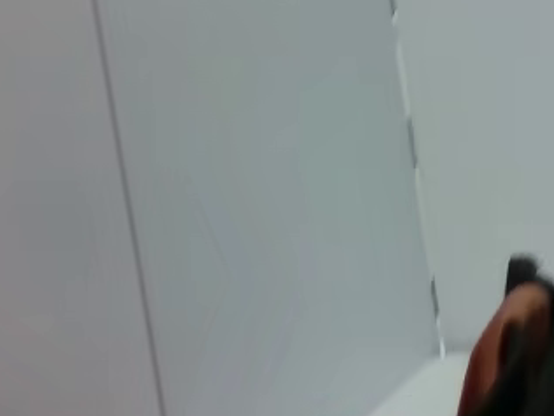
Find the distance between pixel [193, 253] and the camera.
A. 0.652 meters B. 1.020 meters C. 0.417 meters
A
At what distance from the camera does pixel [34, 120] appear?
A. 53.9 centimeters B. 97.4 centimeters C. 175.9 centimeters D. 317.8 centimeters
A
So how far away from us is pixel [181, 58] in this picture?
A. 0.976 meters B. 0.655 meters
B
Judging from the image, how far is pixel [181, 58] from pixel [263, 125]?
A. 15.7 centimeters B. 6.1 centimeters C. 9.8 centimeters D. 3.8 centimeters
C
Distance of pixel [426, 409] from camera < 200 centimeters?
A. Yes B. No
A
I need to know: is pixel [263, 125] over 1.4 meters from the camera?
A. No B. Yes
A
